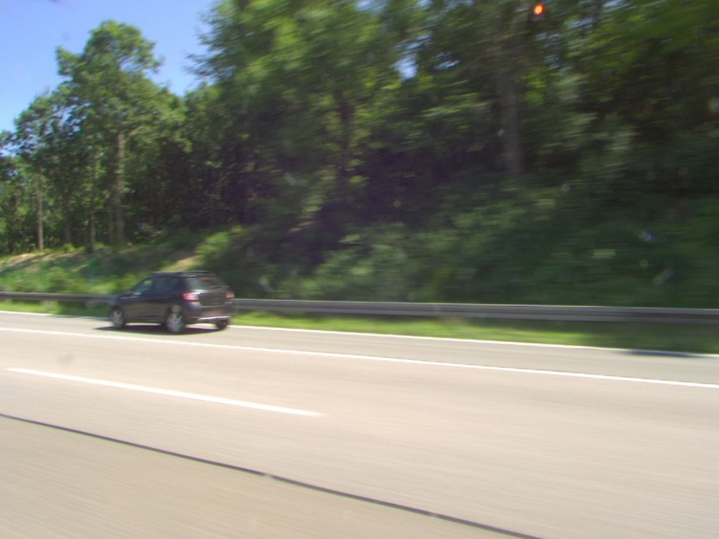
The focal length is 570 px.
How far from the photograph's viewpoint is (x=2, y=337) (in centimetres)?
1501

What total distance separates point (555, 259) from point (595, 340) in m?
5.58

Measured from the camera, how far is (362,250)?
21.8 meters

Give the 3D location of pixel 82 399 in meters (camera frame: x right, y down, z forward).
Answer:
(-3.51, 1.59, 7.17)

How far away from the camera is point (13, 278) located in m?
36.9

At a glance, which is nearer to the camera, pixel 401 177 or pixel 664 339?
pixel 664 339

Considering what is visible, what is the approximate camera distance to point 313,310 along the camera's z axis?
1664 cm

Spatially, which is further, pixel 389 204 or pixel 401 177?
pixel 401 177

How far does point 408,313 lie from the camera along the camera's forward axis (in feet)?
49.1

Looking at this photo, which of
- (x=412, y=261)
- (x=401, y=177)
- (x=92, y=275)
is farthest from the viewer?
(x=92, y=275)

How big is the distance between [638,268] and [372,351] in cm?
876

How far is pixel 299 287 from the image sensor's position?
20974 millimetres

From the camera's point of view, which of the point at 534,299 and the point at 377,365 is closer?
the point at 377,365

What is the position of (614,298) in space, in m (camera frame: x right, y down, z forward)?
(6.70, 0.74, 15.11)

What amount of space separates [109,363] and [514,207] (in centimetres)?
1474

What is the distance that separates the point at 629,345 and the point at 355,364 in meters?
5.87

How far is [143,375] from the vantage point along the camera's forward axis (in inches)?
358

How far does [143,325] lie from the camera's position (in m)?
15.6

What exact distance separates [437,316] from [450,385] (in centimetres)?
648

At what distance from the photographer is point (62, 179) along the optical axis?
52394 millimetres

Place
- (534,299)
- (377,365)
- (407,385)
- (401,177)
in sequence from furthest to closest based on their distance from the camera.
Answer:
(401,177) > (534,299) > (377,365) > (407,385)

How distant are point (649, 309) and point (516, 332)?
3.33m

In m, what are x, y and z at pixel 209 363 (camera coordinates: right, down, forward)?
(-2.71, 1.63, 10.26)
